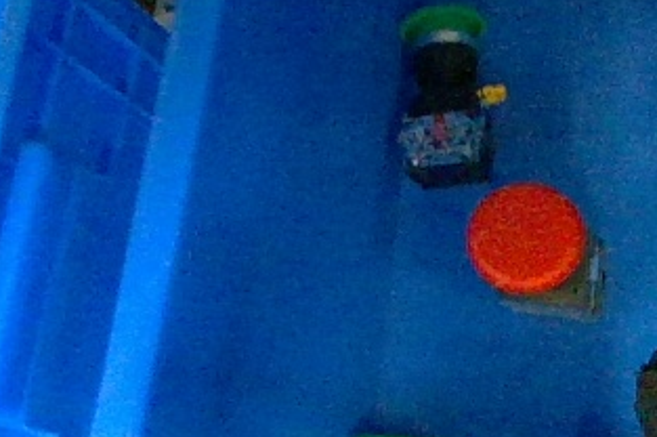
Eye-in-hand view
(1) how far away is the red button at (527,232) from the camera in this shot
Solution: That's 0.279 m.
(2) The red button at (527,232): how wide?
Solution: Close to 0.037 m.
